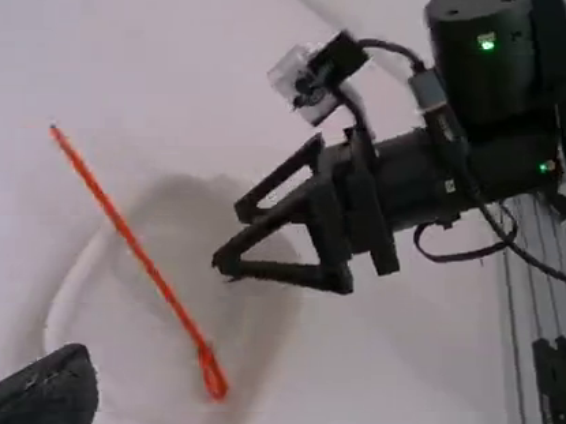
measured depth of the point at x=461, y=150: 29 cm
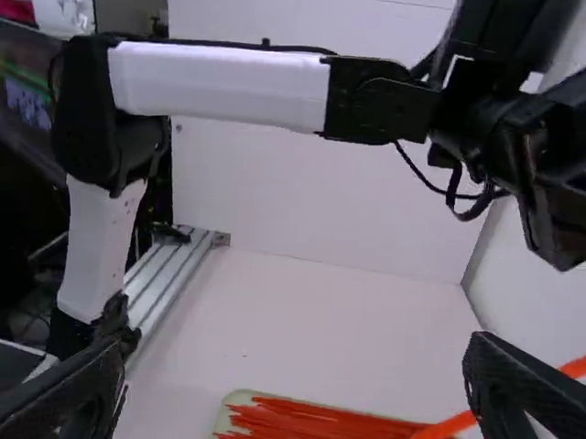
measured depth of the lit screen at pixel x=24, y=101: 86 cm
